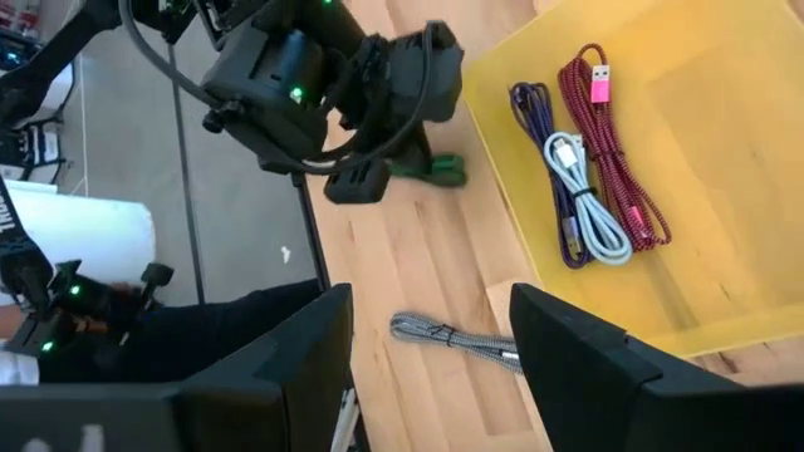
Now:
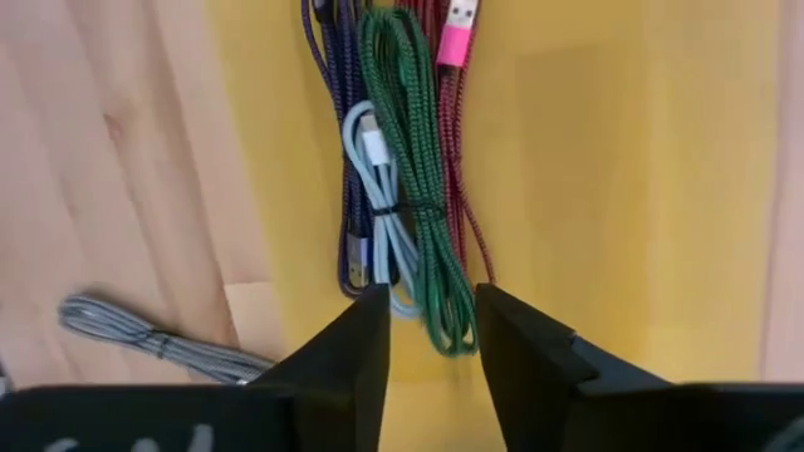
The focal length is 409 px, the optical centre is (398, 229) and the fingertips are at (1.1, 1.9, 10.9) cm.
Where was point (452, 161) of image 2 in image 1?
[615, 154]
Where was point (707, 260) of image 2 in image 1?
out of view
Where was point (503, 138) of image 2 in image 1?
[651, 133]
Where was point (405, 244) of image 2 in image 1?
[601, 212]
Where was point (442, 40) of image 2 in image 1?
[592, 91]
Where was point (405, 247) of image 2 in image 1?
[602, 215]
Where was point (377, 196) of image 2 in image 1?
[573, 184]
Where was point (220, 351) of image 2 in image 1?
[486, 337]
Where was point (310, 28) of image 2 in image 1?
[517, 115]
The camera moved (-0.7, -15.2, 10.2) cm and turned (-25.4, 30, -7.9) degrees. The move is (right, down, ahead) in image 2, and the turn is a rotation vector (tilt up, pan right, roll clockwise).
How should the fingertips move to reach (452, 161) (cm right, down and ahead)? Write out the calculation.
Same point in image 1: (615, 154)
Lens distortion: small
Without the rotation = (615, 154) rotated by (25.4, -30, 7.9) degrees = (418, -22)
Parallax in y = -22 − 161 = -183 px
Pixels from centre = -22 − 229 = -251 px
Depth = (focal length × move down − pixels from centre × move ahead) / parallax = (409 × (-15.2) − (-251) × 10.2) / (-183) = (-6216.8 − (-2560.2)) / (-183) = -3656.6 / (-183) = 20.0 cm
Right of the camera = (x − centre x) × depth / focal length = (452 − 398) × 20.0 / 409 = 2.6 cm
Down from the camera = (y − centre y) × depth / focal length = (161 − 229) × 20.0 / 409 = -3.3 cm
From the fingertips = (right, down, depth) − fingertips = (2.6, -3.3, 20.0) − (1.1, 1.9, 10.9) = (1.5, -5.2, 9.1) cm
Between the fingers? no
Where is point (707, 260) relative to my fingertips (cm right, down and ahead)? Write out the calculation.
Same point in image 1: out of view, so can't triangulate
Depth ≈ 20.8 cm
Right of the camera ≈ 16.0 cm
Down from the camera ≈ 1.6 cm
From the fingertips = (right, down, depth) − fingertips = (16.0, 1.6, 20.8) − (1.1, 1.9, 10.9) = (14.9, -0.3, 9.9) cm
Between the fingers? no
